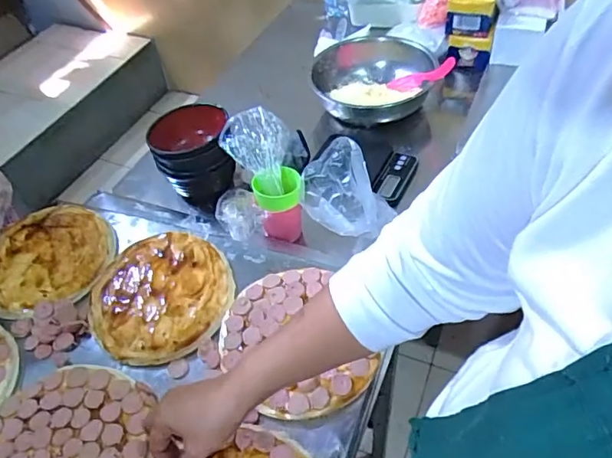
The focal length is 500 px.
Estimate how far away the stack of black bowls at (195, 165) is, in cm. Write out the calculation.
Opposite edges: (207, 103), (208, 213)
Physical size parallel to the image plane ≈ 19.5 cm
Apparent size = √((208 − 207)² + (213 − 103)²) = 110 px
Distance from the camera = focal length × physical size / apparent size = 500 × 19.5 / 110 = 88.6 cm
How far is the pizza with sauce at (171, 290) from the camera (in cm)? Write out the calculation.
Opposite edges: (90, 297), (234, 297)
Physical size parallel to the image plane ≈ 19.4 cm
Apparent size = 234 − 90 = 144 px
Distance from the camera = focal length × physical size / apparent size = 500 × 19.4 / 144 = 67.4 cm
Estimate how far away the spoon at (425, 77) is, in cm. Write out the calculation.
Opposite edges: (388, 88), (456, 60)
Physical size parallel to the image plane ≈ 14.3 cm
Apparent size = √((456 − 388)² + (88 − 60)²) = 74 px
Distance from the camera = focal length × physical size / apparent size = 500 × 14.3 / 74 = 96.6 cm
